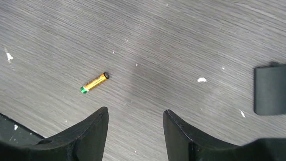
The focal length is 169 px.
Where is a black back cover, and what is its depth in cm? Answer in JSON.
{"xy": [274, 89], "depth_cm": 18.7}
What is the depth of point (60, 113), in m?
0.256
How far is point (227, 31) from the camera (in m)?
0.188
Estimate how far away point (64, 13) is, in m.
0.221
